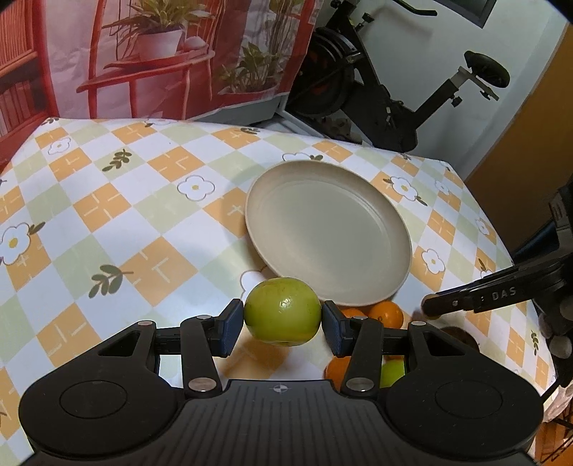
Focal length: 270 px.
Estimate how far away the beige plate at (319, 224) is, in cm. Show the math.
Physical size: about 19.4 cm
Edge pixels: (251, 187), (407, 276)
Size in the image = sqrt((407 - 251)^2 + (276 - 187)^2) = 180 px
Distance from the camera = focal length * physical size / size in the image = 270 * 19.4 / 180 = 29.1 cm
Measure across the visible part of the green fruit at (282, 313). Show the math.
Physical size: about 3.9 cm
Edge pixels: (282, 277), (282, 345)
Size in the image = 345 - 277 = 68 px
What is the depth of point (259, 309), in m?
0.143
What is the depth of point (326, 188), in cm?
33.7
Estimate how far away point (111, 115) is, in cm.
58.1
